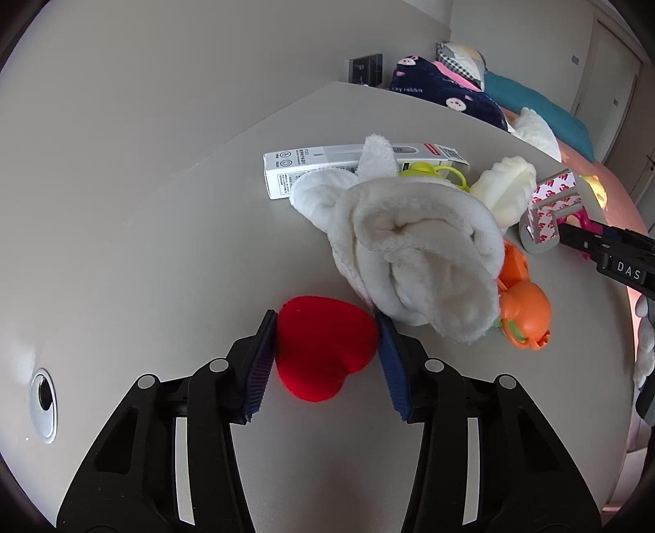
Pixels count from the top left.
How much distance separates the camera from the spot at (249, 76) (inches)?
The depth is 8.4 inches.
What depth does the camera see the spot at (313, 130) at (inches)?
It's roughly 9.7 inches from the lens.
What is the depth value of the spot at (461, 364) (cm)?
Its depth is about 11.3 centimetres.
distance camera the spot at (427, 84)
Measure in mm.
443 millimetres from the camera.
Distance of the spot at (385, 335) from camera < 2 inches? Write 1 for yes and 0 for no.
0
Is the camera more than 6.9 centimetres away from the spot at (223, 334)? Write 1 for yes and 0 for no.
1
